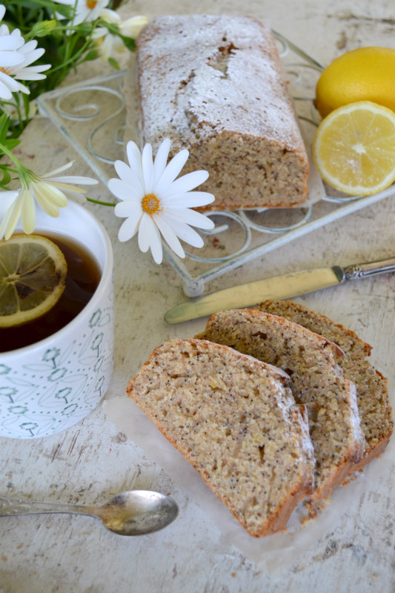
I'd like the distance from the camera to the surface at 163,40. (in cm) Leave out the unit.
Answer: 56.4
Estimate how far the lemon loaf cake at 230,427 lies from the surface at 373,410 in the physical scene. (in cm) Leave out the unit.
Answer: 7.9
How far back from the white daisy flower at 158,199 is the wire serving rack at 233,230 along the optical axis (cm)? Leave out the unit.
Answer: 9.7
